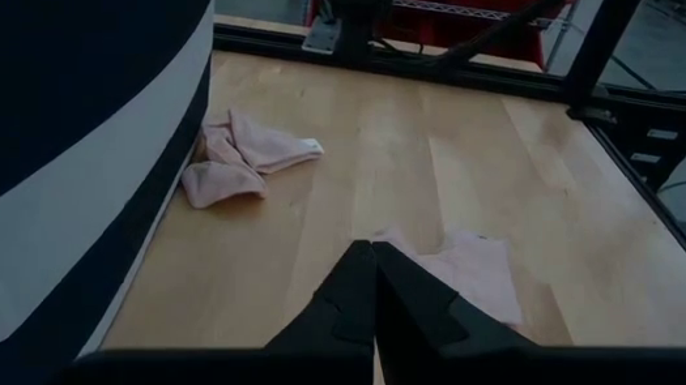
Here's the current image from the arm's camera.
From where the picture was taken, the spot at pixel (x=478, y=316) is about 6.8 centimeters away.
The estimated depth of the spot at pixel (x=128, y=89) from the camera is 20.8 centimeters.
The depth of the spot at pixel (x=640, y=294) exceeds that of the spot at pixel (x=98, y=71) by 18.9 centimeters.
